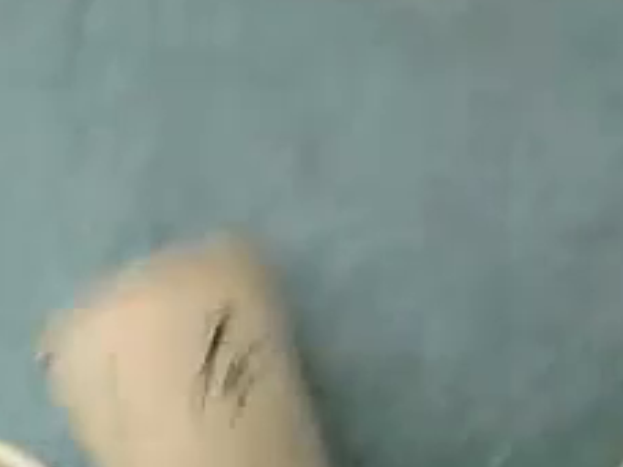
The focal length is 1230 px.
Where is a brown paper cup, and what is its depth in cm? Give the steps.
Pixel: (170, 364)
Opposite edges: (88, 455), (303, 393)
Apparent span = √((303 - 88)² + (455 - 393)²) = 224 px
True span ≈ 6.4 cm
Depth = focal length · true span / apparent span = 1230 · 6.4 / 224 = 35.1 cm
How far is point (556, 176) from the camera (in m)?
0.401
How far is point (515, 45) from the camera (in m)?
0.425
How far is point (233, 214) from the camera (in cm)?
40.9
